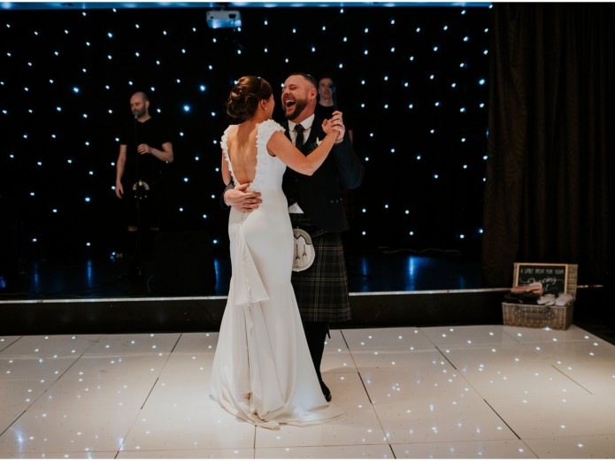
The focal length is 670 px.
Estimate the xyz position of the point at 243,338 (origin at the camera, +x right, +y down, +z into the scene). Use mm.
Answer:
(-269, 455, 2815)

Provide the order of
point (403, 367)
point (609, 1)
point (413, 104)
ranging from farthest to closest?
point (413, 104)
point (609, 1)
point (403, 367)

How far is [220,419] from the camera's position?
9.11 ft

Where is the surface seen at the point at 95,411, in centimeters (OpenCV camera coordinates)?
(-92, 79, 291)

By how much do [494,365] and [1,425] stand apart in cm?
238

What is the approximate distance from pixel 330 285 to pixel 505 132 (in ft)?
7.39

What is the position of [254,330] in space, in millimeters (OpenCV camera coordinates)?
(-221, 416, 2774)

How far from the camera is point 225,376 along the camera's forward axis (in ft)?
9.65

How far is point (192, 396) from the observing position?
3070mm

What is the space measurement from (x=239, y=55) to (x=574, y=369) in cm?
435

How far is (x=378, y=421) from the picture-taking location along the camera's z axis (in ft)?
9.02

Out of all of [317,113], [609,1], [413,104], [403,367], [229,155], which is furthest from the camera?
[413,104]

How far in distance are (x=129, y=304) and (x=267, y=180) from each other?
6.73ft

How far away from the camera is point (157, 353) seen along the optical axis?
3.86 meters

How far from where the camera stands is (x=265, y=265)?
2786 mm

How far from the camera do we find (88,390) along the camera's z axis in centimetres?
319

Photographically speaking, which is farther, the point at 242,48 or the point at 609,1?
the point at 242,48

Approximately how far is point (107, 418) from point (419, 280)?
2.91 meters

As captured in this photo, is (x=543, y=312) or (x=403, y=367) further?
(x=543, y=312)

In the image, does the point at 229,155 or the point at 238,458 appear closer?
the point at 238,458

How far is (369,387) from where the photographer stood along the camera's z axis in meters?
3.21

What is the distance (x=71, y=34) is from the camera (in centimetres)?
645

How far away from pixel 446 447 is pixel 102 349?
2.28 metres
